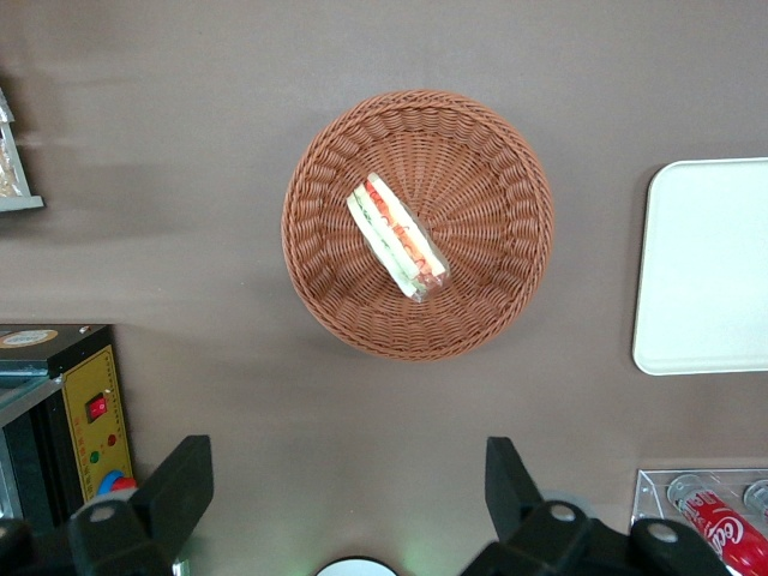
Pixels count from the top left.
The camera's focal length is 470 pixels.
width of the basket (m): 0.290
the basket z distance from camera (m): 0.538
